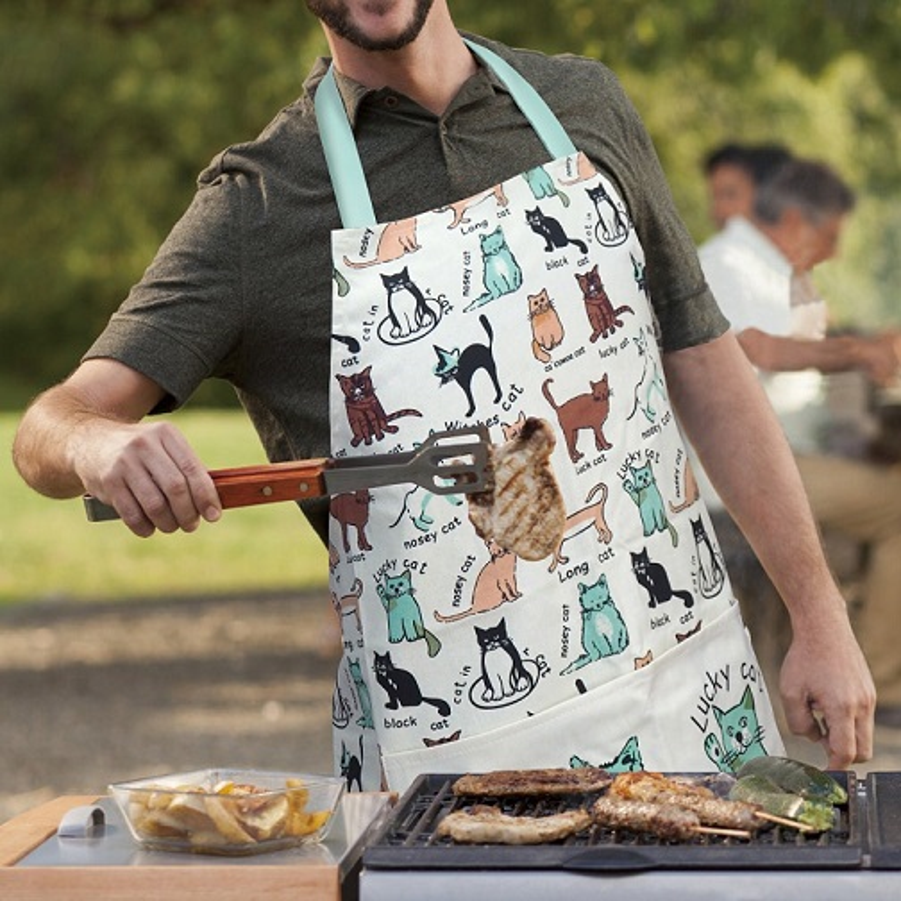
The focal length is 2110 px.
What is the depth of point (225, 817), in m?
2.102
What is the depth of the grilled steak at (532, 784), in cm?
224.8
